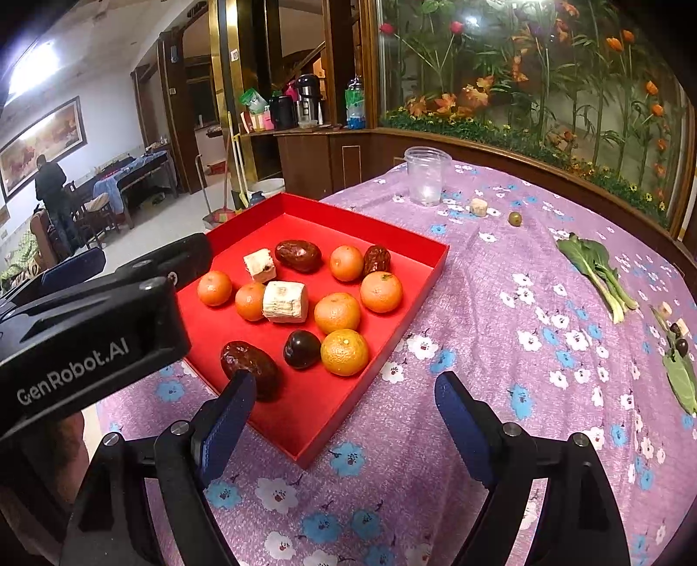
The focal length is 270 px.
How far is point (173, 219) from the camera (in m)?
2.389
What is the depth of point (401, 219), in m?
0.366
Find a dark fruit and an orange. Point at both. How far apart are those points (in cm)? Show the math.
Dark fruit: pixel (301, 350), depth ≈ 18.1 cm
Orange: pixel (344, 348), depth ≈ 17.3 cm
Gap in the image plane ≈ 3.0 cm
Depth gap = 18.1 - 17.3 = 0.8 cm
Total distance = √(gap in the image plane² + depth gap²) = √(3.0² + 0.8²) = 3.1 cm
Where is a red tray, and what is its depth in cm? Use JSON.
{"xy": [316, 402], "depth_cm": 17.2}
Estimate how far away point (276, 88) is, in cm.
155.1
